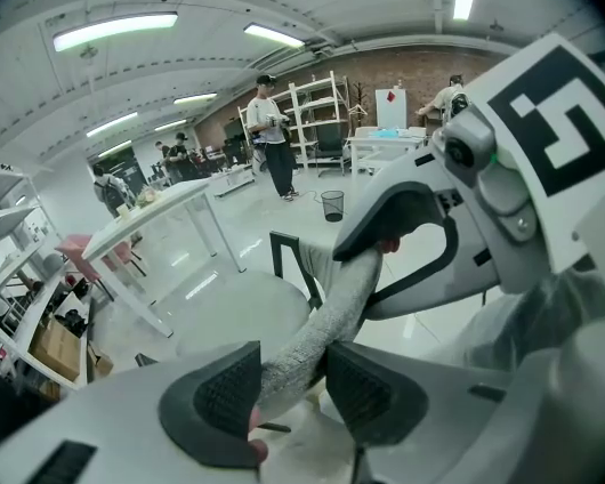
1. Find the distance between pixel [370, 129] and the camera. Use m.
Approximately 2.909 m.
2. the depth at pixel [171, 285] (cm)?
Approximately 134.8 cm.
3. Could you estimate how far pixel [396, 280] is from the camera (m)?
Approximately 1.089 m.
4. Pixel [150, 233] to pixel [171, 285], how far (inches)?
Approximately 89.8 in.
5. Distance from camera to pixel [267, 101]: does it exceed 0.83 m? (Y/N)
Y.
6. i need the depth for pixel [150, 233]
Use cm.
Approximately 268.2 cm.
